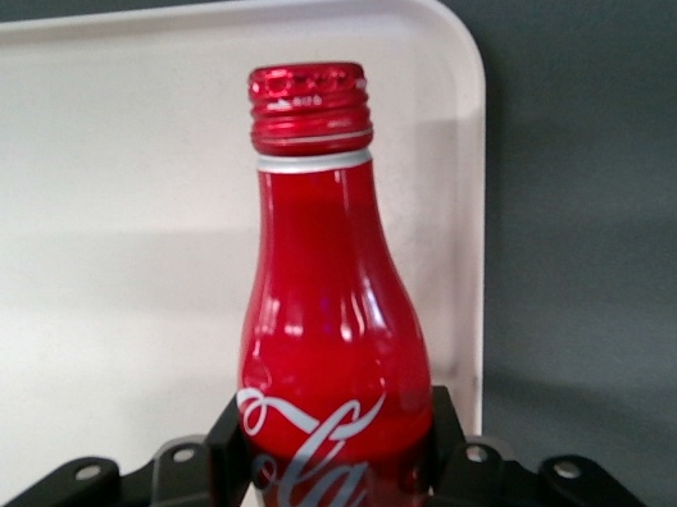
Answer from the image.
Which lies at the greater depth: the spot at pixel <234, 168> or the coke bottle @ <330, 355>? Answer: The spot at pixel <234, 168>
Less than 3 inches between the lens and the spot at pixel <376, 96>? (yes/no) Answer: No
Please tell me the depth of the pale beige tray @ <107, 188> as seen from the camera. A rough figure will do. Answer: ~21 centimeters
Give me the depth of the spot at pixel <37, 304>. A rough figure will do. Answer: ~23 centimeters
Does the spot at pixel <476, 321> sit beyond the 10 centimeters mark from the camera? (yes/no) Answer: Yes
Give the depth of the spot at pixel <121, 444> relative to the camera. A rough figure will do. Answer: ~23 centimeters
